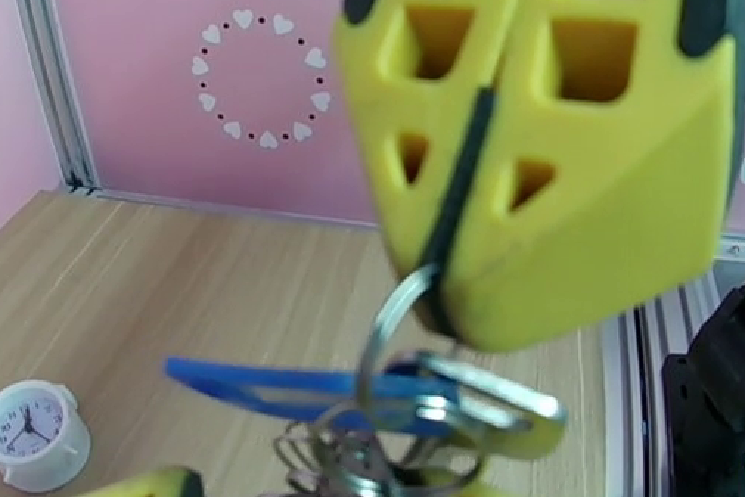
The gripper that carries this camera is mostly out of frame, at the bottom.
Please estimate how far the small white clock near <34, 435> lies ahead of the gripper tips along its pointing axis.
23.2 cm more.
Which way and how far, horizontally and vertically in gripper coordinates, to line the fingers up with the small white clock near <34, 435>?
The alignment correction needed for the small white clock near <34, 435> in the gripper's frame is 21.2 cm left and 28.4 cm down.
